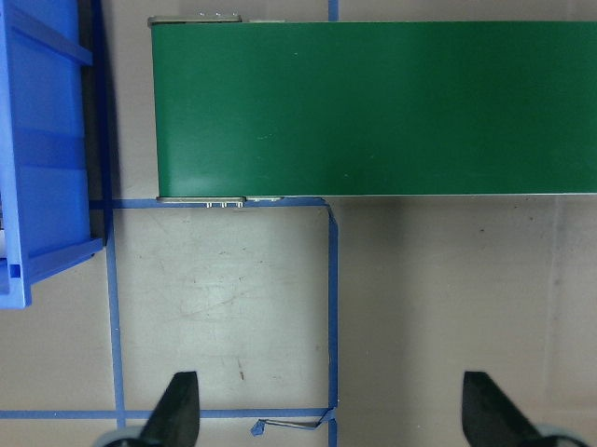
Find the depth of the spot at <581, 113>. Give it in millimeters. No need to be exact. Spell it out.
Three hundred eighty-five millimetres.
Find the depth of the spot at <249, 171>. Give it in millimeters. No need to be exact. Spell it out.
Three hundred eighty-seven millimetres.
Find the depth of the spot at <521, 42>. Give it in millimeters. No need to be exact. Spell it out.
Three hundred seventy-eight millimetres.
